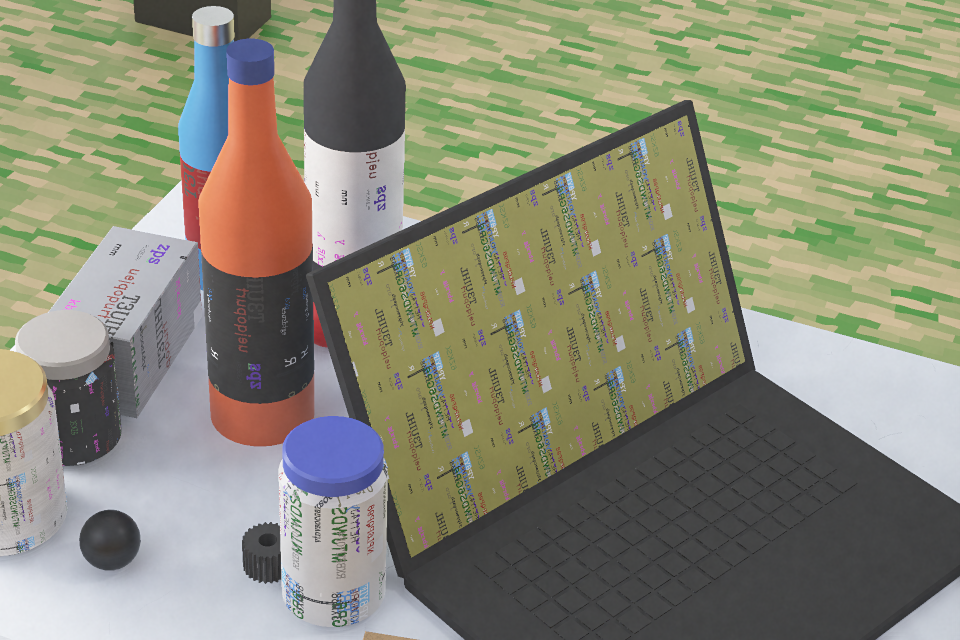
| estimated width of the jar at (333, 521) | 0.07 m. |
| estimated width of the ball at (110, 540) | 0.04 m. |
| larger item between the jar at (333, 521) and the gear at (262, 553) | The jar. |
| straight-line distance the jar at (333, 521) to the ball at (110, 540) | 0.17 m. |
